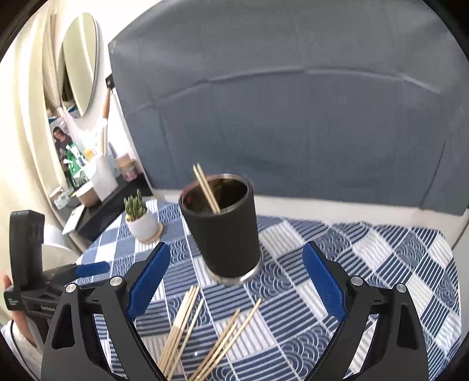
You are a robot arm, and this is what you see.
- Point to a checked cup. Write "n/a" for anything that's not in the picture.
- n/a
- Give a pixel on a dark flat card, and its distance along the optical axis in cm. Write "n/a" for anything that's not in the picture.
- n/a
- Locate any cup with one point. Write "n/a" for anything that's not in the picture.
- x=225, y=231
